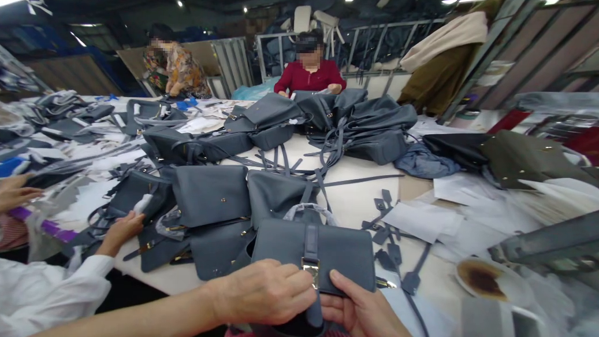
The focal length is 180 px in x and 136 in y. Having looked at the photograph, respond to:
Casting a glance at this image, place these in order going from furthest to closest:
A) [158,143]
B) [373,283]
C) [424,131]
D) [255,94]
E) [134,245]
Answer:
1. [255,94]
2. [424,131]
3. [158,143]
4. [134,245]
5. [373,283]

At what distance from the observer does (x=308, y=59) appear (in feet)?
4.210

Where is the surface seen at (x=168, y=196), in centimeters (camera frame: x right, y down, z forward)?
(-50.0, 14.2, 63.4)

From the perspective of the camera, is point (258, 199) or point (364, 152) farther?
point (364, 152)

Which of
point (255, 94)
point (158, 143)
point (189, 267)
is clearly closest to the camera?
point (189, 267)

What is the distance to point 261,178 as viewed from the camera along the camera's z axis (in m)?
0.576

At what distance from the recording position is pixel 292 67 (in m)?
1.450

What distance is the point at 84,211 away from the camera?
2.192 ft

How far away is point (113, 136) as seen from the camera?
43.94 inches

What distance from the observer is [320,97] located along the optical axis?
3.072 feet

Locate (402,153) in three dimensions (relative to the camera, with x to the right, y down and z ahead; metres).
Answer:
(0.442, -0.091, 0.875)

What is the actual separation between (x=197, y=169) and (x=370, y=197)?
2.084ft

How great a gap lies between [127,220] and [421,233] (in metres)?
0.907

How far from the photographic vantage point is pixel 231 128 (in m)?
0.958

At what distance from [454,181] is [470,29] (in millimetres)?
753

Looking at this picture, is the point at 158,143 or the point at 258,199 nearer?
the point at 258,199

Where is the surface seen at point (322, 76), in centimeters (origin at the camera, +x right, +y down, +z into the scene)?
(16.8, -94.8, 140.7)

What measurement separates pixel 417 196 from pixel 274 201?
521 millimetres

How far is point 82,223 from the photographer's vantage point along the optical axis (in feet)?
2.073

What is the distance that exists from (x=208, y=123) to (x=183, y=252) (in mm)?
1054

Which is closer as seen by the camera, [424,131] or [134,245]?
[134,245]

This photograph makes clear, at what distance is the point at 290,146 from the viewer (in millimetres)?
1004

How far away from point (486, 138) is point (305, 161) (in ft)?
2.227
